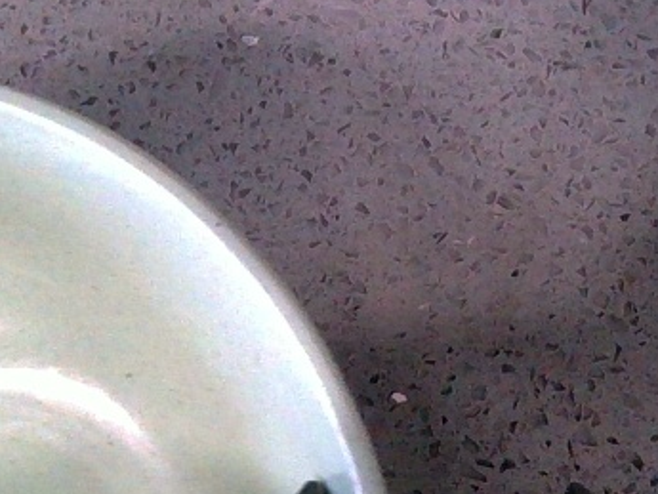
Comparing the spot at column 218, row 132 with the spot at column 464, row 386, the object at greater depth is the spot at column 218, row 132.
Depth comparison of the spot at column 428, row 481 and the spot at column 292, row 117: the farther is the spot at column 292, row 117.
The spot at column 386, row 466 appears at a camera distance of 12.2 cm.
